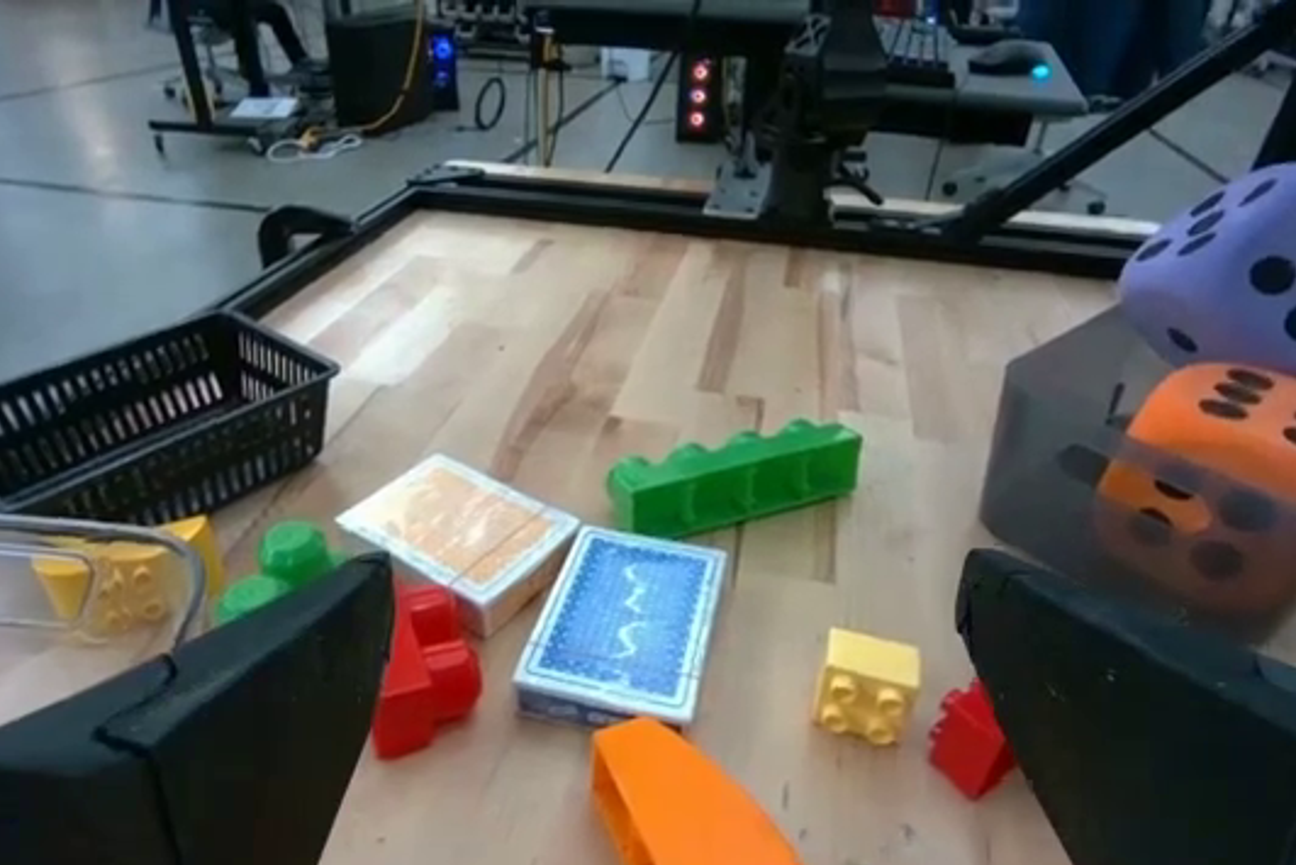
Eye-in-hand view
In the frame, is the red block @ (x=427, y=695) to the right or to the left of the green block @ (x=688, y=495)? Left
Thinking about the green block @ (x=688, y=495), would the orange block @ (x=688, y=827) need to go farther away from the camera or closer to the camera to end up in the same spot? Farther
In the camera view, which way is the red block @ (x=427, y=695) from the orange block @ (x=688, y=827): left or right? Left
Can you tell me if the red block @ (x=427, y=695) is right or left of the yellow block @ (x=866, y=690) in this shot? Left
With respect to the picture, does the orange block @ (x=688, y=827) head down or up to reach the yellow block @ (x=866, y=690)? Up
If the fingers spread to 1.3 centimetres, is the yellow block @ (x=866, y=690) narrow enough for them? Nope
Is the green block @ (x=688, y=495) narrow enough for fingers limited to a 2 centimetres opening? Nope
